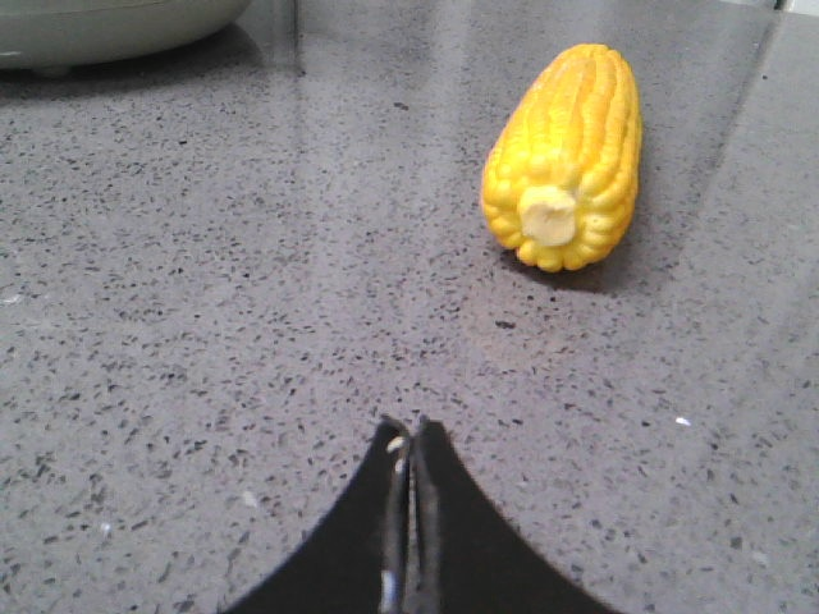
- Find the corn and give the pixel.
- (568, 152)
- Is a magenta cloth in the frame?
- No
